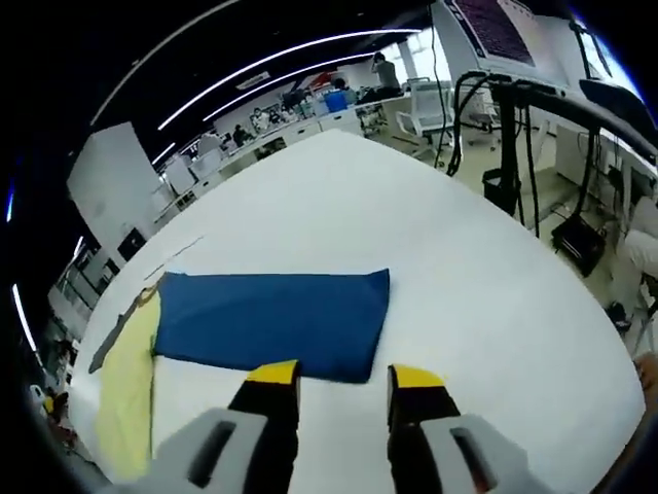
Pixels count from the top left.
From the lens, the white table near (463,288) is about 5.7 in away.
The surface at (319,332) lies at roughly 6.3 in from the camera.
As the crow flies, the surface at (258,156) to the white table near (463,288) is 202.8 in.
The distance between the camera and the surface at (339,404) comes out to 4.6 in.
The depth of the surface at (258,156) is 167.4 in.
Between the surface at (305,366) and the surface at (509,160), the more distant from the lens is the surface at (509,160).
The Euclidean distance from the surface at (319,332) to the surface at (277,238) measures 6.9 in.
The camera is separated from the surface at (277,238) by 11.5 in.
